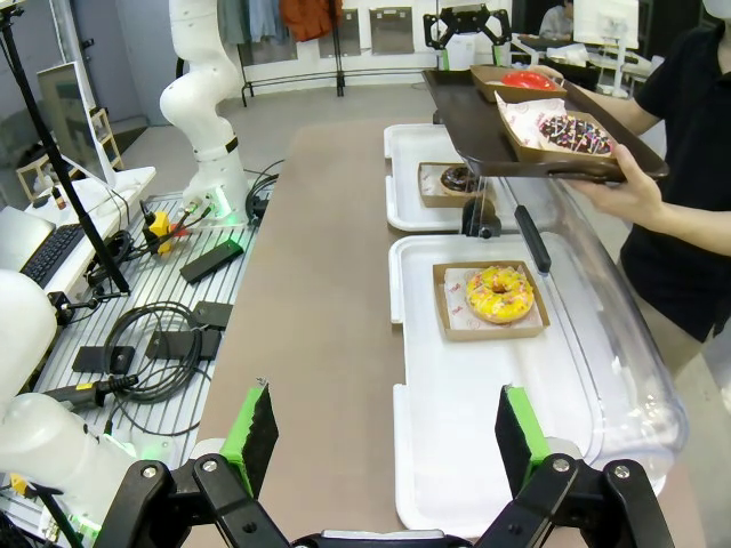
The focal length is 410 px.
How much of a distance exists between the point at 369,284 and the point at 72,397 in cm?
59.1

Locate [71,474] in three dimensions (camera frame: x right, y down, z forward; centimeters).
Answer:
(-35.8, 23.1, 37.4)

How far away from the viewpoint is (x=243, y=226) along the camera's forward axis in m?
1.022

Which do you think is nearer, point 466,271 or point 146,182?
point 466,271

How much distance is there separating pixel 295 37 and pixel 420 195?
3331 millimetres

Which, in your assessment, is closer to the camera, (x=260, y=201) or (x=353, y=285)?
(x=353, y=285)

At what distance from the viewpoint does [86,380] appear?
2.249ft

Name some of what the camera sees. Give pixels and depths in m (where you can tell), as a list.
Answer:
- yellow donut (499,292): 0.558 m
- held tray (503,160)

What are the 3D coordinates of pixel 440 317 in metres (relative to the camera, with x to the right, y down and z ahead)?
(0.102, 0.046, 0.561)

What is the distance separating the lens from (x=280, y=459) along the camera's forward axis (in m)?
0.434

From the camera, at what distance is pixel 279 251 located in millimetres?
707

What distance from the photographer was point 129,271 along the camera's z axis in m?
0.931

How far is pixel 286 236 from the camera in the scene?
2.424 feet

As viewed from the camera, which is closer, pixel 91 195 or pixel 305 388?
pixel 305 388

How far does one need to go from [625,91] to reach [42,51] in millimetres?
5285

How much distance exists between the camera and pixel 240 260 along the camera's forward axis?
939 millimetres

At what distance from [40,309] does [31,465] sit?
0.588ft

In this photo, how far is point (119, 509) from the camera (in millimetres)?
74
